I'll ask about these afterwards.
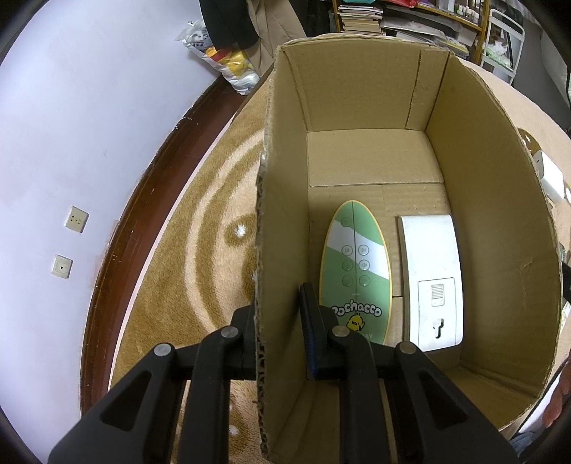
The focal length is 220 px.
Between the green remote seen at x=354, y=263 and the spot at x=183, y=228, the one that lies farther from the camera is the spot at x=183, y=228.
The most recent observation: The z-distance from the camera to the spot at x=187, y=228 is 0.231 m.
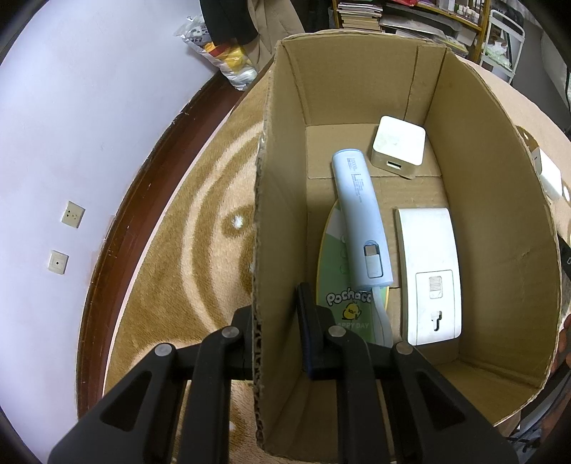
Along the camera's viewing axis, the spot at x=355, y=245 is 0.138 m out.
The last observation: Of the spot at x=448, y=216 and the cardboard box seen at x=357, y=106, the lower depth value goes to the spot at x=448, y=216.
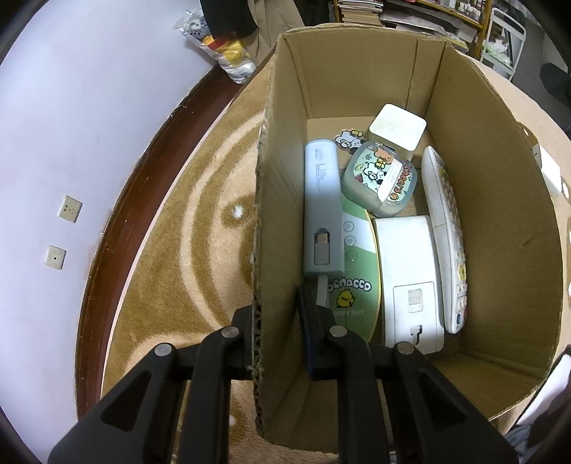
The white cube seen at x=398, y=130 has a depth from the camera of 0.158 m.
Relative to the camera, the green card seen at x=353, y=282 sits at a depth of 0.150 m.
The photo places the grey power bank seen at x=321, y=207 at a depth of 0.150 m.
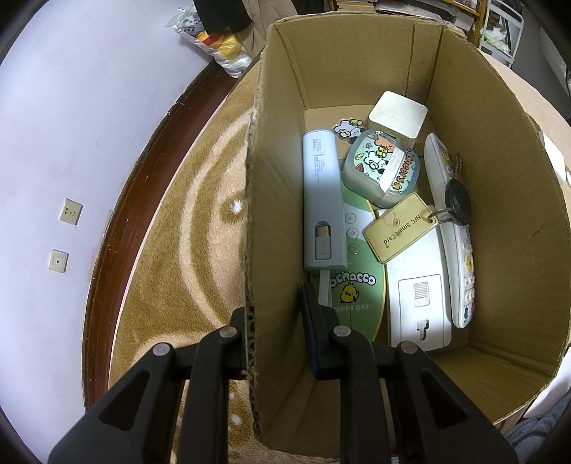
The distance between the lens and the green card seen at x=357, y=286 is 0.143 m.
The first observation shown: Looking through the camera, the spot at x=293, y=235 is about 0.120 m away.
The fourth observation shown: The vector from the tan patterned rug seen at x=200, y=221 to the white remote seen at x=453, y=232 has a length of 0.215 m.
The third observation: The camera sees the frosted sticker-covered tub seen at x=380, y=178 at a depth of 0.146 m.
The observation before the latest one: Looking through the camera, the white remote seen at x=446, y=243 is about 0.119 m away.
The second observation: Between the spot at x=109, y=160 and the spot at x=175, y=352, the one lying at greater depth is the spot at x=109, y=160.
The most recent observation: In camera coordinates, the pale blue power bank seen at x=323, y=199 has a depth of 0.143 m.
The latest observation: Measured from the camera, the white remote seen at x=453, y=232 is 0.111 m away.
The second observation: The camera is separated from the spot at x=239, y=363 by 0.065 m.
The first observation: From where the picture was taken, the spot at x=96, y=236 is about 0.679 m away.
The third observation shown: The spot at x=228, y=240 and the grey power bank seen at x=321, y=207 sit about 0.095 m from each other.
